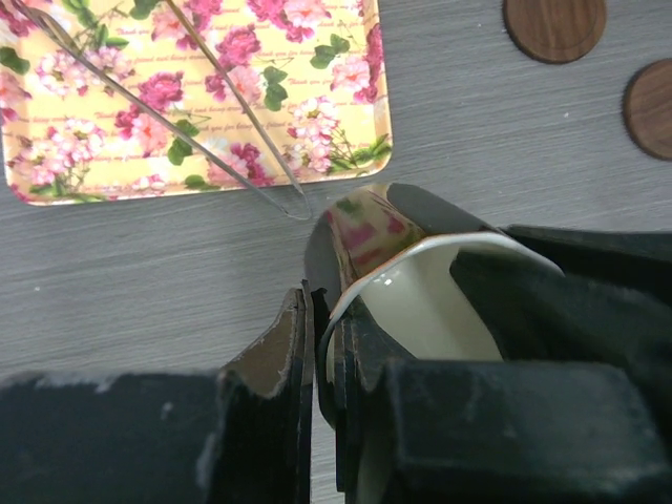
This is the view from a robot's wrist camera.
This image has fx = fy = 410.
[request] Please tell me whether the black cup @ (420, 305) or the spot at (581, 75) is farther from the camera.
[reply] The spot at (581, 75) is deeper.
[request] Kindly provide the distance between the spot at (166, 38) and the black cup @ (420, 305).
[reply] Just about 29.9 centimetres.
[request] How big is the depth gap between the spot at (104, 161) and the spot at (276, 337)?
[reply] Estimated 22.4 centimetres.
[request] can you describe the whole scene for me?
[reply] a black gripper has hold of a shiny cup-like container over a grey wood-grain surface. a floral tray sits at the top left with a thin bent metal utensil, which looks like tongs, lying across its edge. two round brown wooden discs are at the top right.
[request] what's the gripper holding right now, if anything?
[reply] it's holding a cup-like container with a shiny grey outside and a whitish inside.
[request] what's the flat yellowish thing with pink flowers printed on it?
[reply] a floral tray
